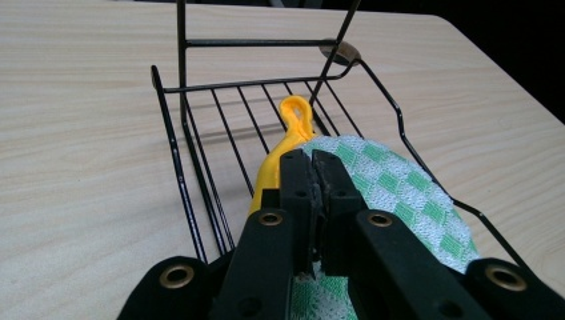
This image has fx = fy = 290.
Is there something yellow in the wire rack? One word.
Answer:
Yes
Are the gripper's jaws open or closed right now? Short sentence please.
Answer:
The jaws look closed, with the two fingers together.
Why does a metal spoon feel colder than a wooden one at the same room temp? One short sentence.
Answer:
Metal conducts heat away from your hand faster than wood does.
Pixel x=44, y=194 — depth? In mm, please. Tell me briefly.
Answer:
Around 157 millimetres.
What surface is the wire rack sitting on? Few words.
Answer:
a light wood-grain tabletop
